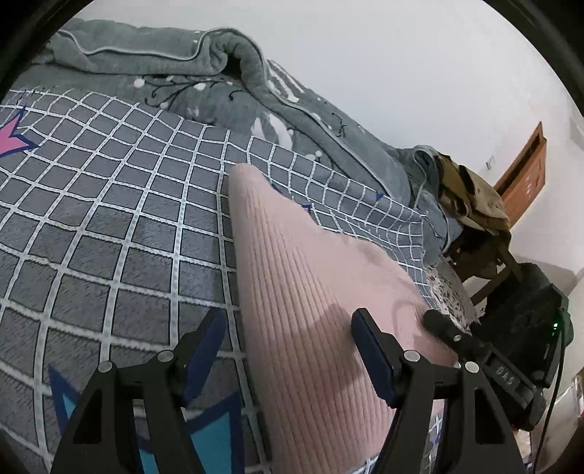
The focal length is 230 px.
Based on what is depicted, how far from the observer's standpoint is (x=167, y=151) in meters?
0.25

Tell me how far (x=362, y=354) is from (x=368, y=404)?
0.03 meters

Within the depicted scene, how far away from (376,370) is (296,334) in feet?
0.17

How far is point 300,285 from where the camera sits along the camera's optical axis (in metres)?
0.14

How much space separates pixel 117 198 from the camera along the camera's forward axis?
159 millimetres

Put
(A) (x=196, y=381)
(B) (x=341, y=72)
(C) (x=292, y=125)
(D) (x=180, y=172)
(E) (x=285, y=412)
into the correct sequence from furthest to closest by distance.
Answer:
(B) (x=341, y=72)
(C) (x=292, y=125)
(D) (x=180, y=172)
(E) (x=285, y=412)
(A) (x=196, y=381)

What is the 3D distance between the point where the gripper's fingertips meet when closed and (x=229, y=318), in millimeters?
52

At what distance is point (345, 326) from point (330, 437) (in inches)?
2.51

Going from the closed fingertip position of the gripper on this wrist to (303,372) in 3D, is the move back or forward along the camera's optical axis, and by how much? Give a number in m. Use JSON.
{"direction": "back", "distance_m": 0.027}

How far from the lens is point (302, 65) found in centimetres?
55.4

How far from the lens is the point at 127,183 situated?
17.7 centimetres

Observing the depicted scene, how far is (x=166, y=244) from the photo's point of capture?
16.5 cm

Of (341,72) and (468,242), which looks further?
(468,242)

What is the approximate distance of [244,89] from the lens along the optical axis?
1.073ft

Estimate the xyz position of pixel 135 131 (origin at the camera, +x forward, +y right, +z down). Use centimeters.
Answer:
(22.0, -20.9, -16.8)

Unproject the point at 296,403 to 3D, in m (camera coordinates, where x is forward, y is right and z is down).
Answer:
(0.095, 0.004, 0.075)

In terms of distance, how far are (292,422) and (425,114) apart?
1.09 m

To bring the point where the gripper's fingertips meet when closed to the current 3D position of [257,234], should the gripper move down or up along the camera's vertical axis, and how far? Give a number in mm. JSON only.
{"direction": "up", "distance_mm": 50}

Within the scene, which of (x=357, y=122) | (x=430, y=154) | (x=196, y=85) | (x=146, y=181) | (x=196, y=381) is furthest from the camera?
(x=357, y=122)

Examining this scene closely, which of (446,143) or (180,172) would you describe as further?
(446,143)

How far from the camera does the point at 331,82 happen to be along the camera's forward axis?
1.986 ft

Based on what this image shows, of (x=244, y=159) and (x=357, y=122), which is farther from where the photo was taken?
(x=357, y=122)

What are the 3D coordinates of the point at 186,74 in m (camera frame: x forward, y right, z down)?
(0.262, -0.175, -0.308)

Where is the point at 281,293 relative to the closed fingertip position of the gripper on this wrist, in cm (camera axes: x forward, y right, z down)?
(0.5, -0.4, -1.1)

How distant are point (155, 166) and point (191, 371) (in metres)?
0.24

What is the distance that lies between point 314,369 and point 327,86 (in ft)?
2.73

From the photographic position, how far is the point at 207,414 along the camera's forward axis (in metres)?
0.10
